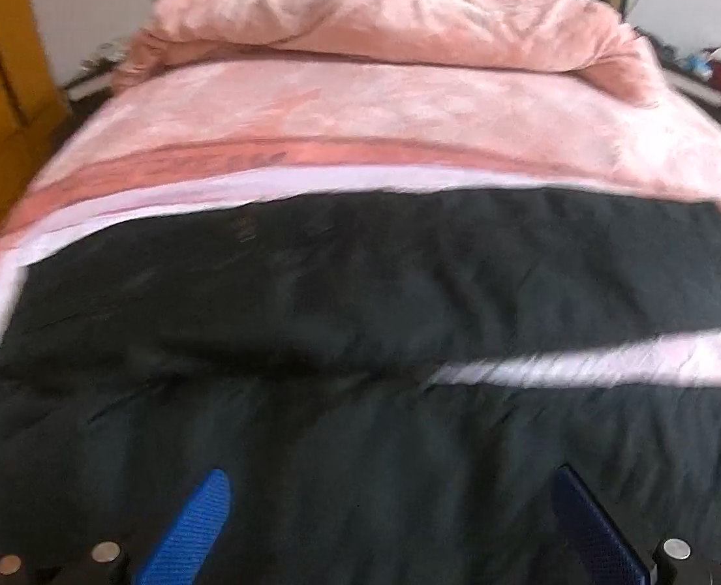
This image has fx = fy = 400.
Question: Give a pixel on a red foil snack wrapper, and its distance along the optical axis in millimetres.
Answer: No red foil snack wrapper in view

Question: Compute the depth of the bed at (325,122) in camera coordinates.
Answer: 561 mm

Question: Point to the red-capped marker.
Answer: Not in the image

